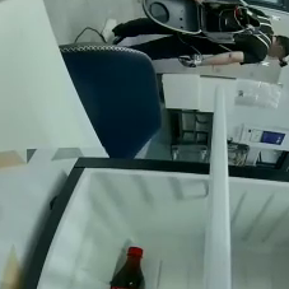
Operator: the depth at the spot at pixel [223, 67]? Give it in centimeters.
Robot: Around 246.7cm.
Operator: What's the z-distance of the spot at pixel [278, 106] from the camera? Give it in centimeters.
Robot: Around 274.4cm.
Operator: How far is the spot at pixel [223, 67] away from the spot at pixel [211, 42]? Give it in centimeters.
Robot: Around 106.9cm.
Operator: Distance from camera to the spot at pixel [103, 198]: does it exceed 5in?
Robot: Yep.
